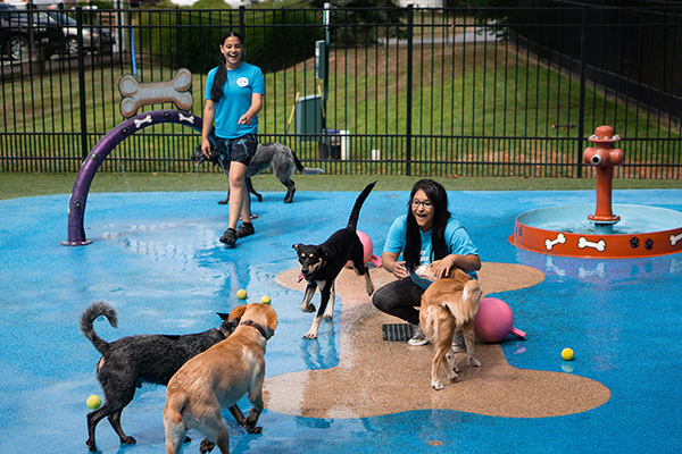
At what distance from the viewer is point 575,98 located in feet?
68.2

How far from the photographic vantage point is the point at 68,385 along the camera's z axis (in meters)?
5.18

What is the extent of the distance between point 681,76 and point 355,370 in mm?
14684

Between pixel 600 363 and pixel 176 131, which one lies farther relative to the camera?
pixel 176 131

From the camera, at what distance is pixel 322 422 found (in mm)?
4621

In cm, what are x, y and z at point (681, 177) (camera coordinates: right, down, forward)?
(627, -91, 1393)

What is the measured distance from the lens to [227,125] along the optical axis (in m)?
9.02

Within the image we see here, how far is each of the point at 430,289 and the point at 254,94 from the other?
4559 mm

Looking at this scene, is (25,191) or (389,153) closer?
(25,191)

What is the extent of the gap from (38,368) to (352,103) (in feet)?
57.5

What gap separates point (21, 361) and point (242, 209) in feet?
13.7

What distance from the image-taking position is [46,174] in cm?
1425

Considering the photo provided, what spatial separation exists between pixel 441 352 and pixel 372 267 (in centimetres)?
339

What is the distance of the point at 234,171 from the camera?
893 centimetres

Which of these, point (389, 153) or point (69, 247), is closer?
point (69, 247)

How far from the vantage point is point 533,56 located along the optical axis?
84.5 ft

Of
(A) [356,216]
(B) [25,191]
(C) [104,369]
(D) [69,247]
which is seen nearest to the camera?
(C) [104,369]

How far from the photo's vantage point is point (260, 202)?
11641 millimetres

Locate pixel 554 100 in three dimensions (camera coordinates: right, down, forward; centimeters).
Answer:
(582, -346, 2064)

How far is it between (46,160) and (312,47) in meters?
16.1

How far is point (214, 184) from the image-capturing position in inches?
524

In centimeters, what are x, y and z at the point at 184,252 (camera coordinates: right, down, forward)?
(-181, 30, 874)

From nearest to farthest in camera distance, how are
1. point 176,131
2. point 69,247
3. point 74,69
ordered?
1. point 69,247
2. point 176,131
3. point 74,69
